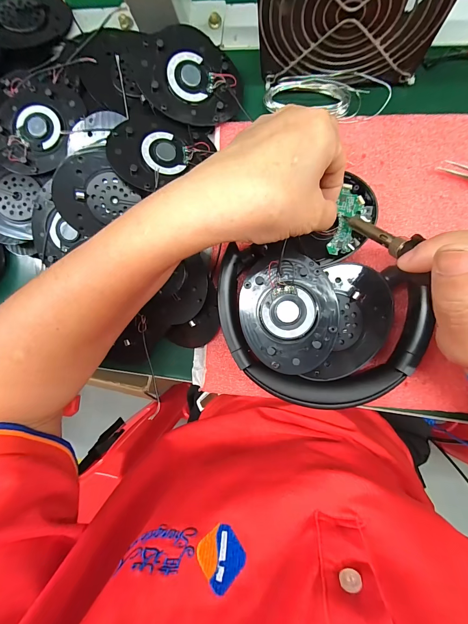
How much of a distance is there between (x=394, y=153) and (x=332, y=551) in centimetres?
28.5

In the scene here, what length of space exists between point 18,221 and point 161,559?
28.0cm

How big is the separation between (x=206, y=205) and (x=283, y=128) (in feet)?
0.197

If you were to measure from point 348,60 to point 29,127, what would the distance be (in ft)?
0.879

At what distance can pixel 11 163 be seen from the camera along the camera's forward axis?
0.255 metres

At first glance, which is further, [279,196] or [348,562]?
[348,562]

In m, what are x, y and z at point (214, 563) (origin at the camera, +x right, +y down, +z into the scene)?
(-0.011, 0.138, 0.160)

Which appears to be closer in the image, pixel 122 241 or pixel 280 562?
pixel 122 241

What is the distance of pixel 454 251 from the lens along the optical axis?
116 mm

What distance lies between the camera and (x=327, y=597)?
149 millimetres

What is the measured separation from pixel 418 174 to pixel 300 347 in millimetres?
169

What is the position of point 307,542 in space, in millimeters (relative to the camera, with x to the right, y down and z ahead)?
(45, 141, 179)

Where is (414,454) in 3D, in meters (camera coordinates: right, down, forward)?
(0.281, 0.222, 0.454)

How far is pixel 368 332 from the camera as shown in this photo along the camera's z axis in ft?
0.692

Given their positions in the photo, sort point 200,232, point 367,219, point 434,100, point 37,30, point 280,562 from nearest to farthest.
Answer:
point 200,232
point 280,562
point 367,219
point 434,100
point 37,30

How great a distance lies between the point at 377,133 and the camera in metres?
0.235

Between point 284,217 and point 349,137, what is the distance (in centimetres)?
14.2

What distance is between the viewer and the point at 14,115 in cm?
25.3

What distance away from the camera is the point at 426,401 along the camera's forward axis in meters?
0.231

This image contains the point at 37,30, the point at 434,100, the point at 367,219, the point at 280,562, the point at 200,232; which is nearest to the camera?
the point at 200,232

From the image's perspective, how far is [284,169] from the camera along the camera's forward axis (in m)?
0.146

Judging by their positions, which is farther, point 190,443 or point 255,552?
point 190,443

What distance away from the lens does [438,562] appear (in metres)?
0.180
